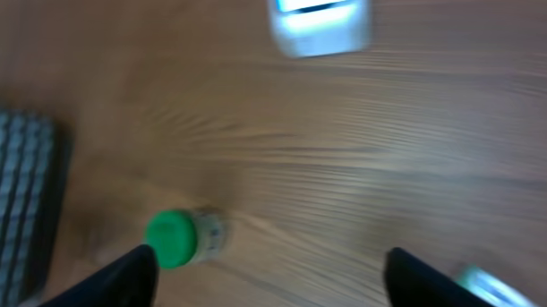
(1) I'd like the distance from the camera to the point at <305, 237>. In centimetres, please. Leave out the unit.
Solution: 35.3
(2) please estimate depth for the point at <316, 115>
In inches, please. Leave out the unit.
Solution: 14.6
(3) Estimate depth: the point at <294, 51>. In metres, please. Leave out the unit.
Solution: 0.393
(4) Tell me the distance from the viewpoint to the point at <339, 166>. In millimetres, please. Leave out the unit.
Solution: 350
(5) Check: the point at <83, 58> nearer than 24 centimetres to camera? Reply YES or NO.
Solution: NO
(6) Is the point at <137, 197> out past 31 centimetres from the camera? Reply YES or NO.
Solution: YES
